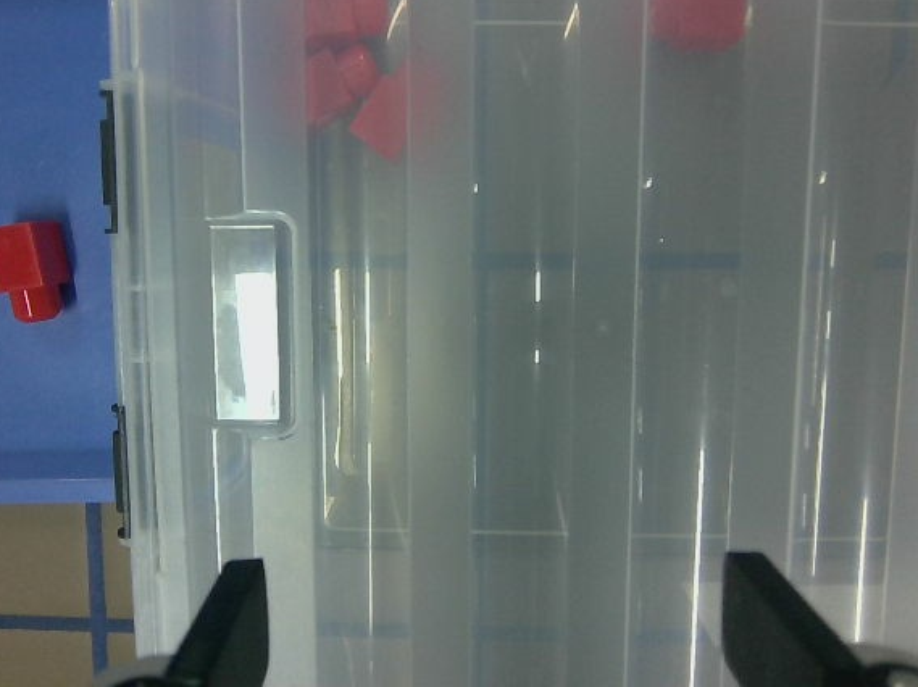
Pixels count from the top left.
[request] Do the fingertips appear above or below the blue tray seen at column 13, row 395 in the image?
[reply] below
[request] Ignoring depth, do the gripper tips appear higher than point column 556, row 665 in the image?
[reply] yes
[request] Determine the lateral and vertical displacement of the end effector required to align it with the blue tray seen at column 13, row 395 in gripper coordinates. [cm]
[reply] 27.2 centimetres to the left, 3.3 centimetres down
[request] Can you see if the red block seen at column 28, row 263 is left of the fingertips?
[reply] yes
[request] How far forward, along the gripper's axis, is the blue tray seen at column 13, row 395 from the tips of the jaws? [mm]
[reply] roughly 295 millimetres
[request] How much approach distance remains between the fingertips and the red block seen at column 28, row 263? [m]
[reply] roughly 0.267 metres
